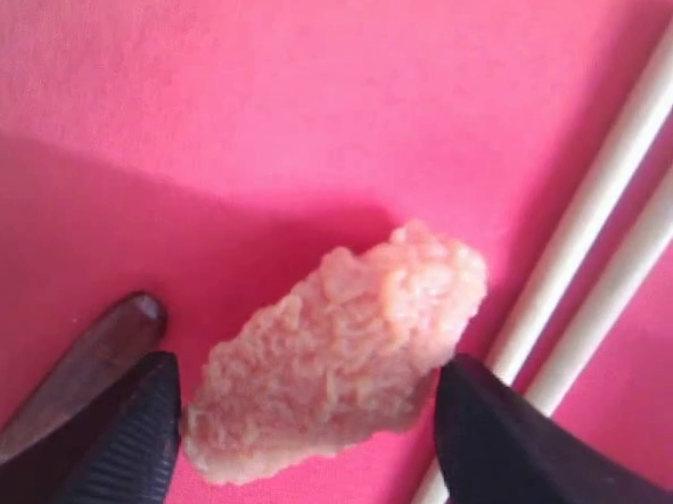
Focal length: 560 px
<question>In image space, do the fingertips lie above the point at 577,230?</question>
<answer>No.</answer>
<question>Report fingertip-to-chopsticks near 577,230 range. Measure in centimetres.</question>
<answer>6.3 cm.</answer>
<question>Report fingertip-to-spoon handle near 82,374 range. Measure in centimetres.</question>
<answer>5.3 cm.</answer>
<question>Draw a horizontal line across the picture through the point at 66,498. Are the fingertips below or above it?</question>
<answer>Above.</answer>
